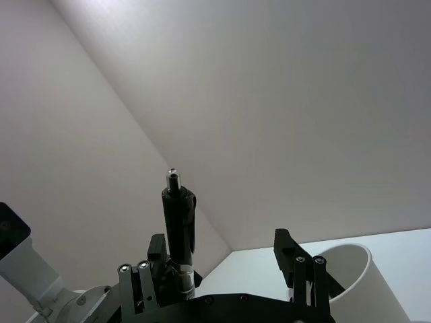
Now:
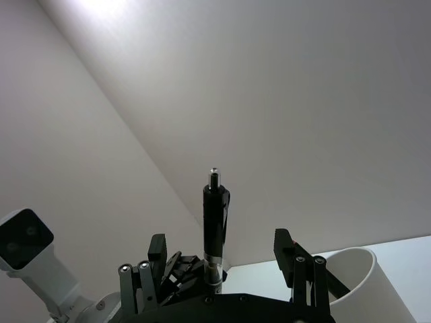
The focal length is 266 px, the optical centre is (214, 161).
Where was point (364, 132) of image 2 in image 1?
[366, 119]
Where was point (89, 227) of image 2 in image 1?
[87, 213]
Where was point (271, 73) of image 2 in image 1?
[269, 55]
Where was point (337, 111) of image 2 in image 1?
[338, 96]
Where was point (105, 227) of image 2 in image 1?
[102, 213]
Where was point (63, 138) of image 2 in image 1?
[58, 123]
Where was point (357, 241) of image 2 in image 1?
[356, 231]
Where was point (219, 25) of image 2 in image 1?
[214, 2]
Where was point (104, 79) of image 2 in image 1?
[100, 61]
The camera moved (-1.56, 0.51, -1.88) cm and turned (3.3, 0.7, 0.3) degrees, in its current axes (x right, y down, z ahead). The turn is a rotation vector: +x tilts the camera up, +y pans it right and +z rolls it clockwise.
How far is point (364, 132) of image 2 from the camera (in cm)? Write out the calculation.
Same point in image 1: (366, 119)
Lens distortion: small
Corrected for the turn = (366, 119) rotated by (-3.3, -0.7, -0.3) degrees = (360, 134)
Disparity in x = 360 - 364 = -4 px, too small to triangulate
Depth ~ 40.1 cm
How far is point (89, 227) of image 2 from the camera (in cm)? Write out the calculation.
Same point in image 1: (87, 213)
Lens distortion: small
Corrected for the turn = (87, 213) rotated by (-3.3, -0.7, -0.3) degrees = (82, 230)
Disparity in x = 82 - 89 = -7 px, too small to triangulate
Depth ~ 81.5 cm
